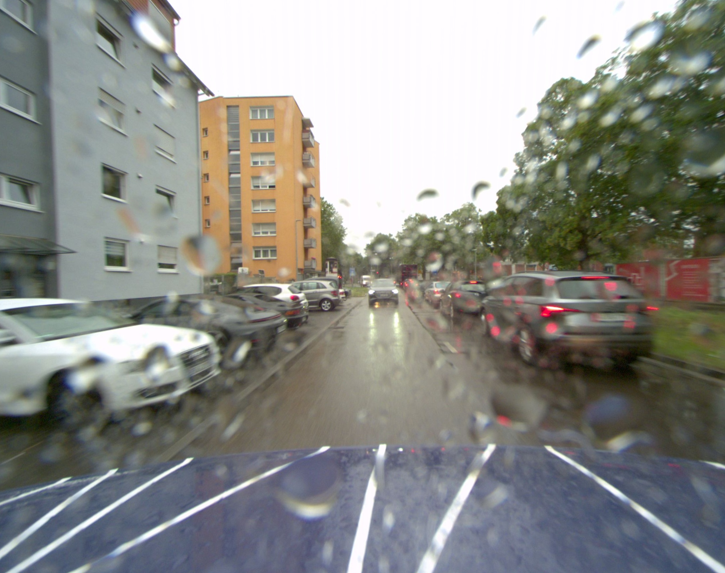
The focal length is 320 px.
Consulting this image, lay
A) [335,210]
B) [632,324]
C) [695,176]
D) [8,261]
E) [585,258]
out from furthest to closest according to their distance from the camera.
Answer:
[335,210], [585,258], [695,176], [8,261], [632,324]

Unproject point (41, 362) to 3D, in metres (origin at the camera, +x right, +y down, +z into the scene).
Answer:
(-3.47, 0.82, 3.77)

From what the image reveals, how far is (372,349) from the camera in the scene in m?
7.78

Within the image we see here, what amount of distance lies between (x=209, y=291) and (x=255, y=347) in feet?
54.4

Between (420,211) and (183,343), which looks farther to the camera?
(420,211)

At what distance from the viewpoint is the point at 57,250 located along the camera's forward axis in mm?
10925

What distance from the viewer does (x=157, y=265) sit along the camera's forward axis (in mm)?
15331

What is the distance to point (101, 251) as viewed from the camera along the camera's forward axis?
1243cm

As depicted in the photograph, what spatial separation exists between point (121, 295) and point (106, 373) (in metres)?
11.8

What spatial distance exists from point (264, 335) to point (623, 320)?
6017mm

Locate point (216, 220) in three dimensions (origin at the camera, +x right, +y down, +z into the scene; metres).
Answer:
(-17.20, -7.92, 39.70)

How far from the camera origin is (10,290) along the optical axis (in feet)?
32.7

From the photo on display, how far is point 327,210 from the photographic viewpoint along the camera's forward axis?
6232cm

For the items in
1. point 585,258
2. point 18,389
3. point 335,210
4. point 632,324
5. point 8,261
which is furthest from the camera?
point 335,210

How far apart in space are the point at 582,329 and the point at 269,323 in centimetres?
561

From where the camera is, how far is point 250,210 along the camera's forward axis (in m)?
39.0

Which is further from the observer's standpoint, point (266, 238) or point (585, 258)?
point (266, 238)

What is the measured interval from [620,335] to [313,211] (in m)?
45.6

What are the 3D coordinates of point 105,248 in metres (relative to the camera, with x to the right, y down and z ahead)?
(-9.60, -1.44, 12.82)

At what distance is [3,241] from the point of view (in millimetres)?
9679

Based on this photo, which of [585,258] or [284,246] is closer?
[585,258]

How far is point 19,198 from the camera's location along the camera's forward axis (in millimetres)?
10992

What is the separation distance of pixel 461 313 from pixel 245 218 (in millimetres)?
33686
